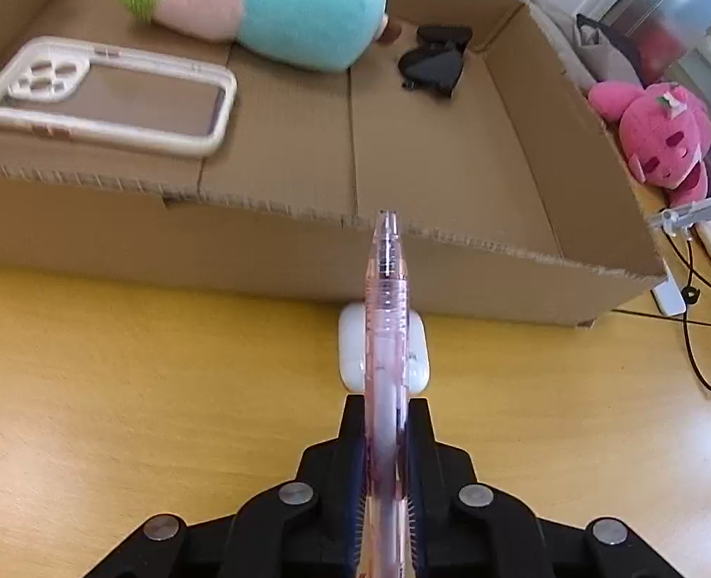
Which is the more distant of the spot at [632, 149] and the spot at [281, 415]?
(1) the spot at [281, 415]
(2) the spot at [632, 149]
Answer: 2
Compute the depth of the spot at [149, 451] in camera coordinates.
(1) 15 centimetres
(2) 10 centimetres
Answer: 1
I want the one farther from the camera, the spot at [418, 169] or the spot at [182, 334].
(1) the spot at [182, 334]
(2) the spot at [418, 169]
Answer: 2
the depth at the spot at [585, 462]?
(1) 12 centimetres
(2) 23 centimetres
Answer: 2
Using depth, how far is the spot at [222, 59] from the spot at [281, 415]?
(1) 23 centimetres
(2) 11 centimetres
Answer: 1
The spot at [222, 59] closer than 60 centimetres to the lens?
(1) No
(2) Yes
Answer: 2
